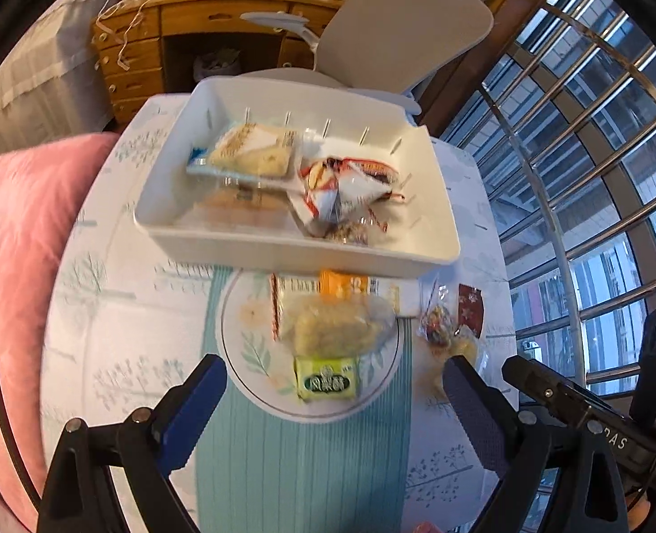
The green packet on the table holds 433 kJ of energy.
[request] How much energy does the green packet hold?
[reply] 433 kJ
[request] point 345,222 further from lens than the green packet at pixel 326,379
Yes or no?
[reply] Yes.
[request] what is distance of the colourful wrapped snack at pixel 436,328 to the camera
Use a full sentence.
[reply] The colourful wrapped snack at pixel 436,328 is at a depth of 28.2cm.
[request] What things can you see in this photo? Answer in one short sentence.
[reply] I can see a white tray, assorted wrapped snacks, a patterned tablecloth, a chair, a wooden desk, pink fabric and a window with metal bars.
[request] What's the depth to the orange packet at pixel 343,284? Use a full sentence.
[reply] In camera coordinates, the orange packet at pixel 343,284 has a depth of 27.6cm.
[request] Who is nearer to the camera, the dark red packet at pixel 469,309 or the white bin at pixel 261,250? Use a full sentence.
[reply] In this photo, of the dark red packet at pixel 469,309 and the white bin at pixel 261,250, the one closer to the camera is the white bin.
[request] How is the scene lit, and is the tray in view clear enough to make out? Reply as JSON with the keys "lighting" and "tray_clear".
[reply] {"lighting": "daylight from the window", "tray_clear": true}
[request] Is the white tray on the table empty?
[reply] No, there are several wrapped packets in it.
